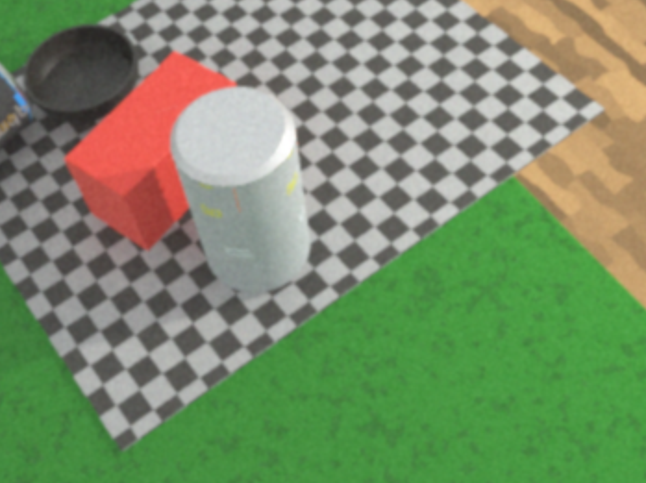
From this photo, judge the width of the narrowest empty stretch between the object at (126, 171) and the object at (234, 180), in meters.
0.026
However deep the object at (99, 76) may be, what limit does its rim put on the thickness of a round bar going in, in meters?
0.079
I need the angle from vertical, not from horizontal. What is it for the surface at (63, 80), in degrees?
90
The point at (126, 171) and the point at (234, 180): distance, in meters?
0.107
